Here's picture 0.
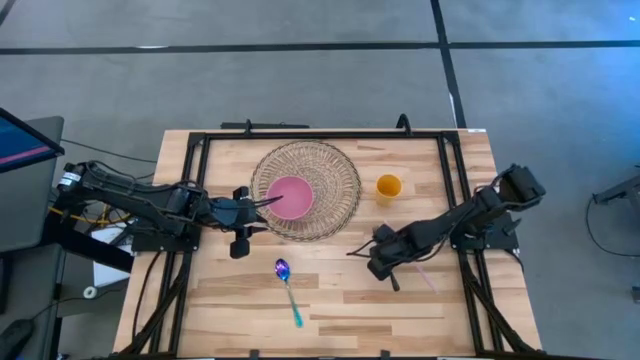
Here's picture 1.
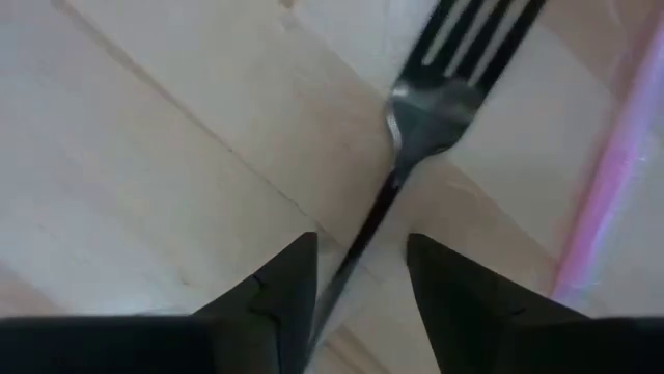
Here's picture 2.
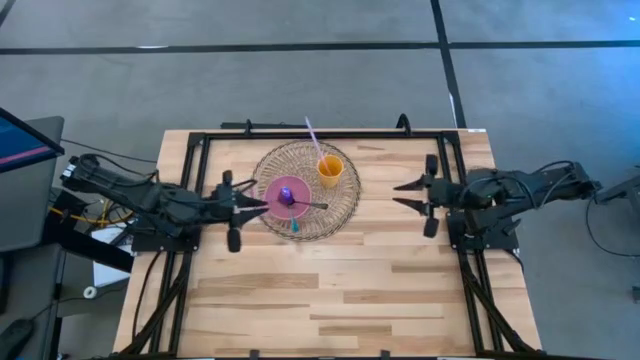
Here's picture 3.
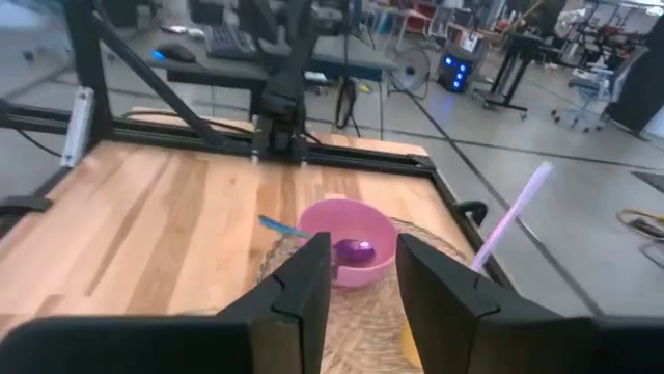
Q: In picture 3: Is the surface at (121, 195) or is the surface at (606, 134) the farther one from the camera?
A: the surface at (606, 134)
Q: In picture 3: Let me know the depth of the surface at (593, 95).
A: around 199.5 inches
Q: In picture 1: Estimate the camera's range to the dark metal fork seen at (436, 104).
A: around 3.9 inches
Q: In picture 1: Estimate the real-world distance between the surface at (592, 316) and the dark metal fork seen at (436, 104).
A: around 3.4 inches
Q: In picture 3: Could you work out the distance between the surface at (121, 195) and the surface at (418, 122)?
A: around 140.4 inches
